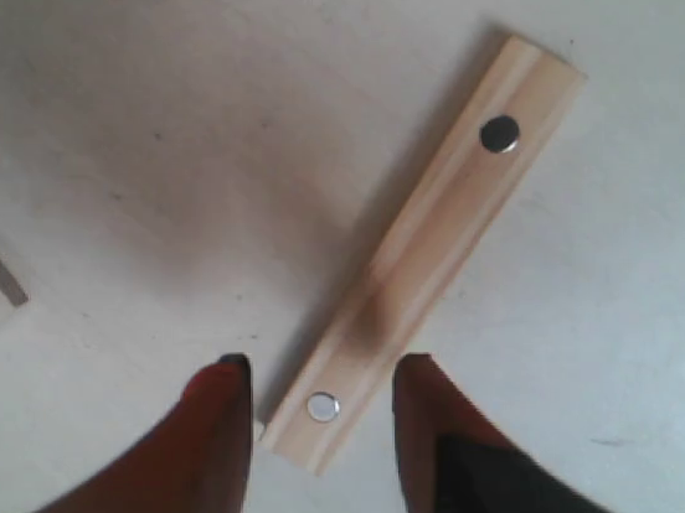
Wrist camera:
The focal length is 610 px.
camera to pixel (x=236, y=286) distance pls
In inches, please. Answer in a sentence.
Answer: Pixel (x=236, y=286) sits 5.8in from the camera.
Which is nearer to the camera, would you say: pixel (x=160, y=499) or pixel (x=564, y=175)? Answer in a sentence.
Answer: Comparing pixel (x=160, y=499) and pixel (x=564, y=175), the smaller distance from the camera belongs to pixel (x=160, y=499).
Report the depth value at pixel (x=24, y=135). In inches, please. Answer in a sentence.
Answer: The range from the camera to pixel (x=24, y=135) is 5.6in.
